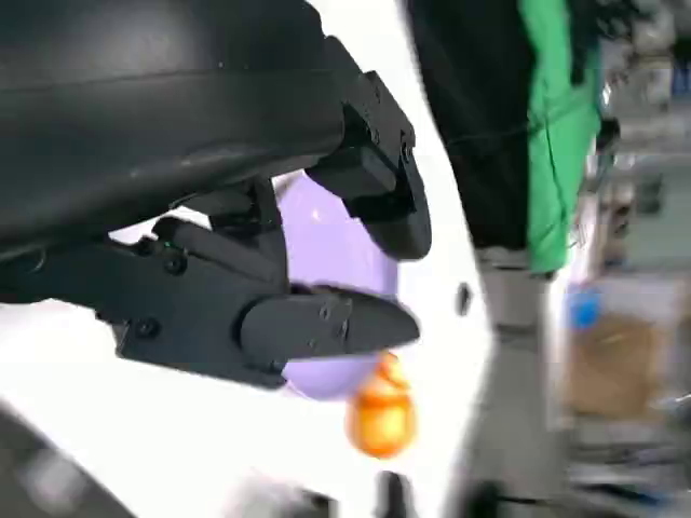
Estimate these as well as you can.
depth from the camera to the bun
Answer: I can't answer that: there isn't a bun in the photo.
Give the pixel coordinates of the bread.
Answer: The camera can't see the bread from here.
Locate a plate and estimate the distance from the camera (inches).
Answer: (x=324, y=232), 14.7 inches
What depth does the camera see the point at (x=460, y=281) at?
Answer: about 27.2 inches
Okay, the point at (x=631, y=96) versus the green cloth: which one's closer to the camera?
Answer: the green cloth
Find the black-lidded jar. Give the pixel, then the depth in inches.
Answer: I don't see any black-lidded jar in this image.
